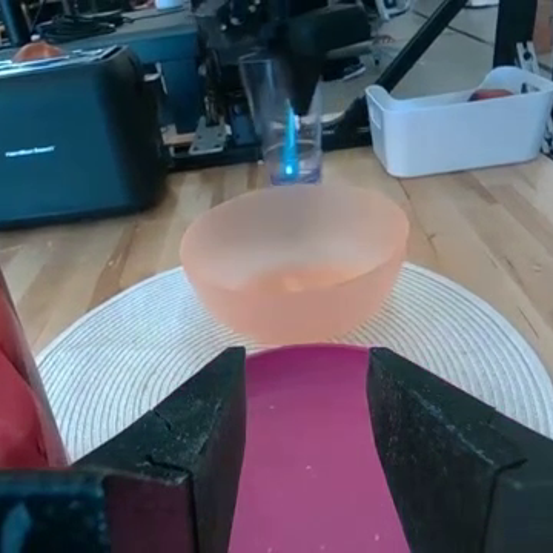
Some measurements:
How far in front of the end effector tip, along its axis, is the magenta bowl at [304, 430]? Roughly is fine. 0.16 m
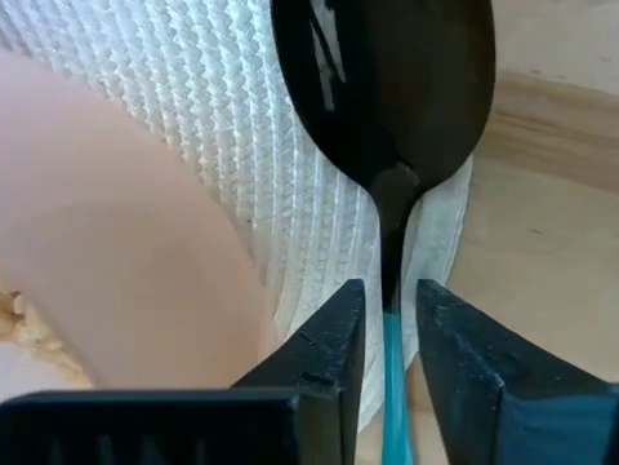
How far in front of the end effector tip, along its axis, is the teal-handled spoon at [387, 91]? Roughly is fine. 0.01 m
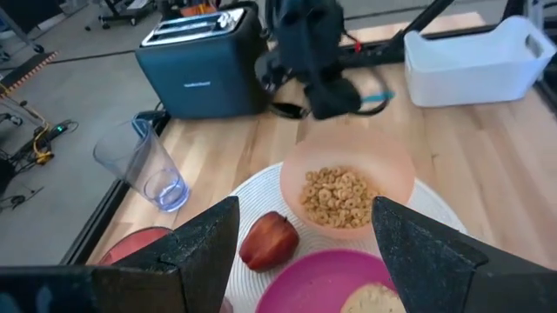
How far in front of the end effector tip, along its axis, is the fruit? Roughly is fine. 0.19 m
